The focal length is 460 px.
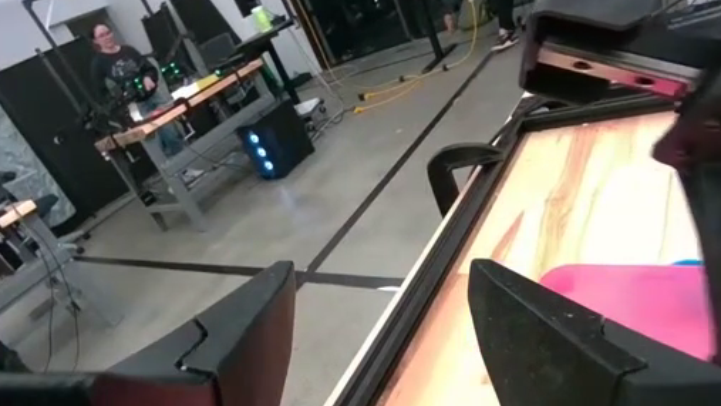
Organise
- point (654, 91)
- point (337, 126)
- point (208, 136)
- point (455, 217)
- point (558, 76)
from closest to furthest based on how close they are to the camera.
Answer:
point (654, 91) < point (558, 76) < point (455, 217) < point (208, 136) < point (337, 126)

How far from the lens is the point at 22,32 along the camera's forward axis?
4554 mm

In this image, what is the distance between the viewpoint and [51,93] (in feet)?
14.540

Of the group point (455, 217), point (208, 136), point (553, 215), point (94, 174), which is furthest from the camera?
point (94, 174)

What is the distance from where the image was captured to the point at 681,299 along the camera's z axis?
0.906ft

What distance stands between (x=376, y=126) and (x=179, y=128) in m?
1.588

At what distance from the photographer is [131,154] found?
139.71 inches

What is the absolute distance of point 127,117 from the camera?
335.4 centimetres

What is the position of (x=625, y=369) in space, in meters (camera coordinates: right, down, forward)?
(0.034, 0.022, 0.060)

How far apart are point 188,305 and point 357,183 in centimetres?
127.0

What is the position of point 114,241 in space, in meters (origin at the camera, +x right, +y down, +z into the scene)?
(-2.284, 0.356, 4.186)

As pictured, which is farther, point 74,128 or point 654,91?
point 74,128

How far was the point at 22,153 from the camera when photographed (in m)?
4.200

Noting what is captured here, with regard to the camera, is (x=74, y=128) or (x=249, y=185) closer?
(x=249, y=185)

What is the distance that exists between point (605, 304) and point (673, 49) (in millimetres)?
196

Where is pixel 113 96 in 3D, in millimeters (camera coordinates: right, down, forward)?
(-1801, -776, 3277)

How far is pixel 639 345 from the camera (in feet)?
0.219

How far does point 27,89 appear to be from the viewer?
4.291 m

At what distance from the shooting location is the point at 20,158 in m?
4.207

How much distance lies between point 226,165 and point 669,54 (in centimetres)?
422.3

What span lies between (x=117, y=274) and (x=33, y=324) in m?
0.626

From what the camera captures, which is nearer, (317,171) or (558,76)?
(558,76)

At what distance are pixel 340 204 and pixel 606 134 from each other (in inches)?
91.66
